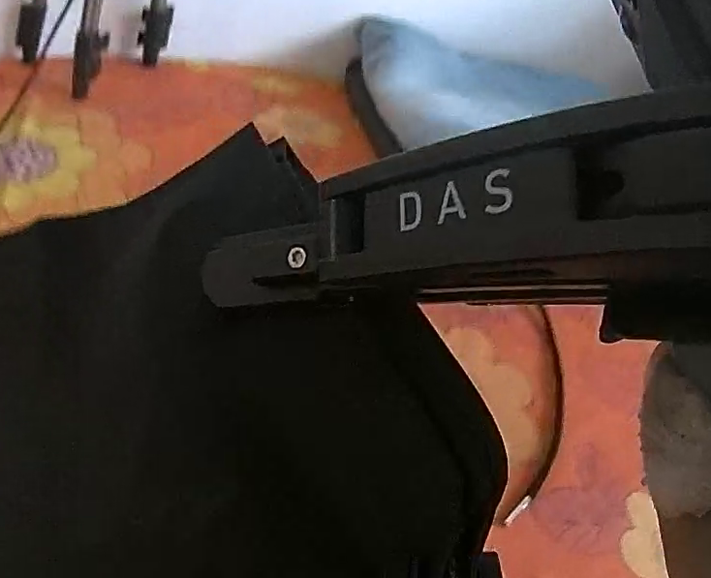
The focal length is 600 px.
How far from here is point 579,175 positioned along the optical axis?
0.07 m

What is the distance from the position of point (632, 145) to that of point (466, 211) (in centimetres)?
2.3

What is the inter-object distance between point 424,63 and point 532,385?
339 millimetres

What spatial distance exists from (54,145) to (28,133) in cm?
3.0

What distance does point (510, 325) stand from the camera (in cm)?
37.4

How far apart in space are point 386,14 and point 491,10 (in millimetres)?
115

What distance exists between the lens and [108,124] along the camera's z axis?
40.2 centimetres

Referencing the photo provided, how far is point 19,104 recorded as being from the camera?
392 mm

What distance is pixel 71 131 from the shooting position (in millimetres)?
382

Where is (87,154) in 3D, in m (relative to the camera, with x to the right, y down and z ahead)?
(-0.181, -0.097, 0.368)

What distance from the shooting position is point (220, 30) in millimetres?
515

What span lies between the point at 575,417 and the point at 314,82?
0.40 meters

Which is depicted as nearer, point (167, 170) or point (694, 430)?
point (694, 430)

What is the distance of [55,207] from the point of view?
0.32m

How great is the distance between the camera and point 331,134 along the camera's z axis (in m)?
0.49

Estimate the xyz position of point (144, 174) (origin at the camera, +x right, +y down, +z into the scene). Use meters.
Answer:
(-0.138, -0.079, 0.370)

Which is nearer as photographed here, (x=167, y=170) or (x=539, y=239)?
(x=539, y=239)

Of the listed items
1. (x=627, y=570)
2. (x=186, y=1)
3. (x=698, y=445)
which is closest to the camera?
(x=698, y=445)

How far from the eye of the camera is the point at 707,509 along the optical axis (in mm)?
91

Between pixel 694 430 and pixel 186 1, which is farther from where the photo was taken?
pixel 186 1

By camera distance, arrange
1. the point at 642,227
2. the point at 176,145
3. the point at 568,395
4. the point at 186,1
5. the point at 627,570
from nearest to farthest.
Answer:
1. the point at 642,227
2. the point at 627,570
3. the point at 568,395
4. the point at 176,145
5. the point at 186,1

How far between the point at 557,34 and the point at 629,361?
1.369ft

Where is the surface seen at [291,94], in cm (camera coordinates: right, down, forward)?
(-6.2, -18.0, 52.6)
